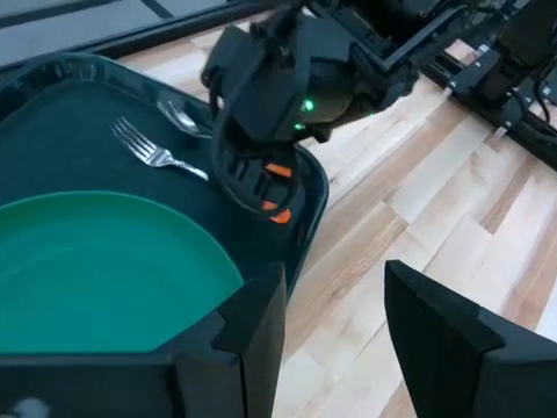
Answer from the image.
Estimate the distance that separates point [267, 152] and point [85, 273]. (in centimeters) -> Around 17.8 centimeters, point to point.
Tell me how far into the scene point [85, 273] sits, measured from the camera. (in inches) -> It's about 12.3 inches away.
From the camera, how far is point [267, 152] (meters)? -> It's about 0.294 meters away.
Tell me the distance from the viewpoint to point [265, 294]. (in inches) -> I'd say 3.2 inches.
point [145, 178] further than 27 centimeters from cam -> yes
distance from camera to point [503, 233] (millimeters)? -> Approximately 468 millimeters.
